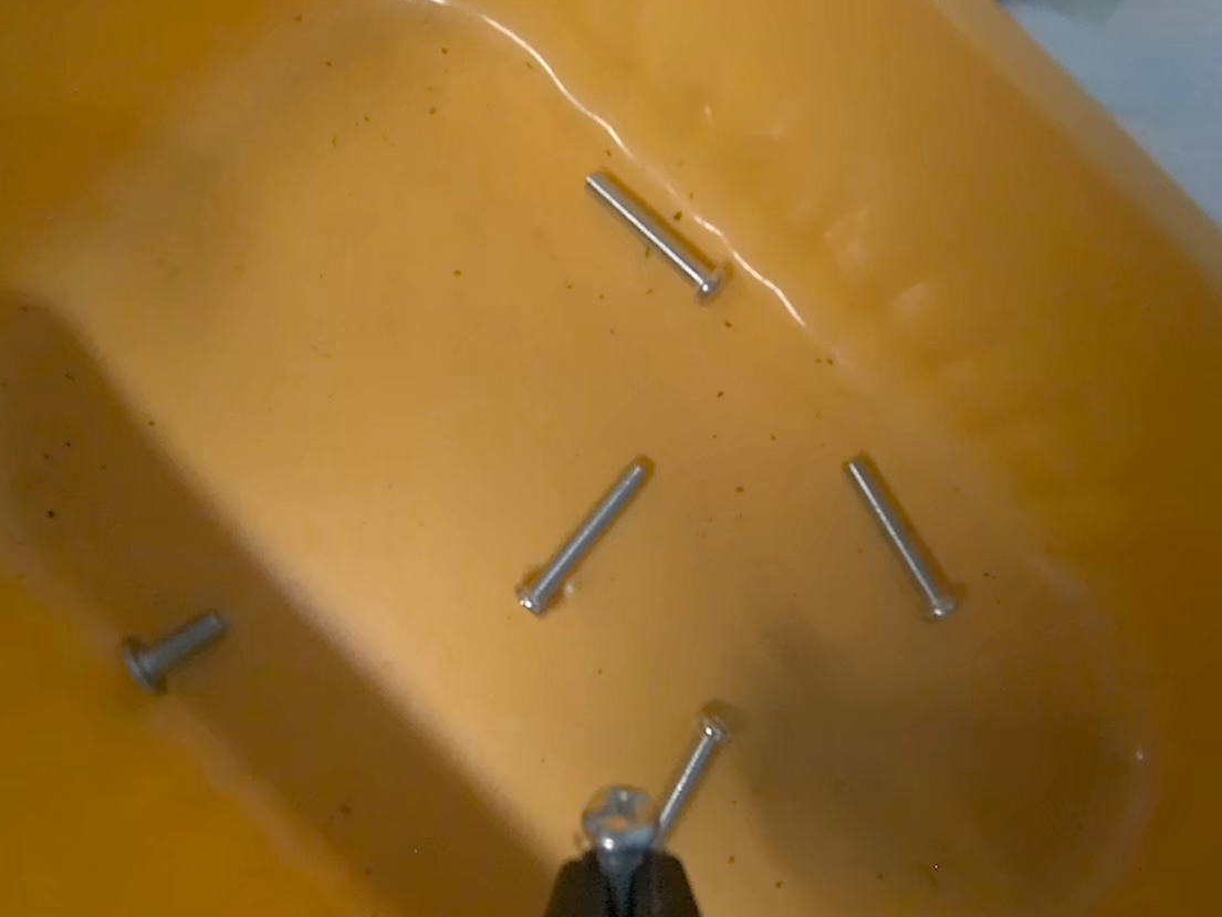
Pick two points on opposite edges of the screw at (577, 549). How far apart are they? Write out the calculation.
True span ≈ 3.6 cm
Edge pixels: (524, 607), (650, 470)
Apparent span = √((650 - 524)² + (607 - 470)²) = 186 px
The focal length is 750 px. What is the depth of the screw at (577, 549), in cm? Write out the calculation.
Distance = focal length × true span / apparent span = 750 × 3.6 / 186 = 14.5 cm
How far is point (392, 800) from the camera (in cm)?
14.4
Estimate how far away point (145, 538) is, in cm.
14.4
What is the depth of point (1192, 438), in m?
0.12
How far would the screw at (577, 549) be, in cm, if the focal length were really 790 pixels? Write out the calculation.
Distance = focal length × true span / apparent span = 790 × 3.6 / 186 = 15.3 cm
